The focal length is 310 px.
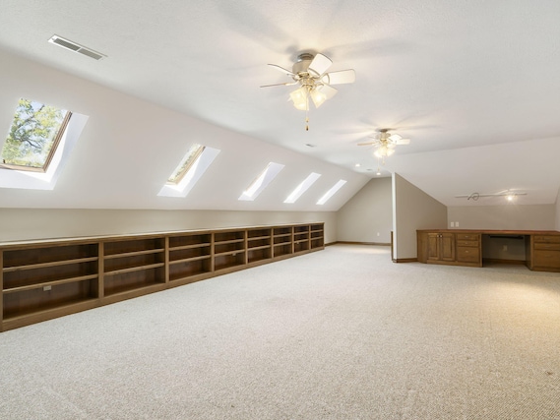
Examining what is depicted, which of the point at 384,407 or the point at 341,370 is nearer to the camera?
the point at 384,407

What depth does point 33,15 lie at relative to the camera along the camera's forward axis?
2191 millimetres

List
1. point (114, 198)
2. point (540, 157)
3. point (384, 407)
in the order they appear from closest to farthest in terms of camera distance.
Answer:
point (384, 407), point (114, 198), point (540, 157)

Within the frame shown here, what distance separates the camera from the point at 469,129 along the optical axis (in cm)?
475

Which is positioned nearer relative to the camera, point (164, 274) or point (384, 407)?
point (384, 407)

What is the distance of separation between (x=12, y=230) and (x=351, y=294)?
14.6ft

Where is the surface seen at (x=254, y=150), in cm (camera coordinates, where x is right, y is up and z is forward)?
(-47, 111, 581)

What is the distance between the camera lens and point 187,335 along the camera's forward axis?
122 inches

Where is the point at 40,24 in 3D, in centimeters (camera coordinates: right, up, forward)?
(-172, 134, 230)

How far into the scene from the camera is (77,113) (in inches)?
143

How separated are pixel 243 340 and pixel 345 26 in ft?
9.20

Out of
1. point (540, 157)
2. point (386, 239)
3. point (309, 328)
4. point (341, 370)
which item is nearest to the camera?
point (341, 370)

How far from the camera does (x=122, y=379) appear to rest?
230 cm

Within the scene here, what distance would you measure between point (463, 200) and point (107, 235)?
7662mm

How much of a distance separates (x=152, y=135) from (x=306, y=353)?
3386mm

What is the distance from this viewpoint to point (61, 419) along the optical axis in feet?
6.12

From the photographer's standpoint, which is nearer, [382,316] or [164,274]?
[382,316]

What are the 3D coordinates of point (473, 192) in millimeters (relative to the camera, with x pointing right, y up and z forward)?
(4616, 422, 7121)

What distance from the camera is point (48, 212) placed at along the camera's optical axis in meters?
4.18

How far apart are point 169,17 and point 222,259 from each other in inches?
199

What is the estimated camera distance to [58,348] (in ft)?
9.46

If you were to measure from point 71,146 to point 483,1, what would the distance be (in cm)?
433

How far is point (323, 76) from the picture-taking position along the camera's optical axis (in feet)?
8.79
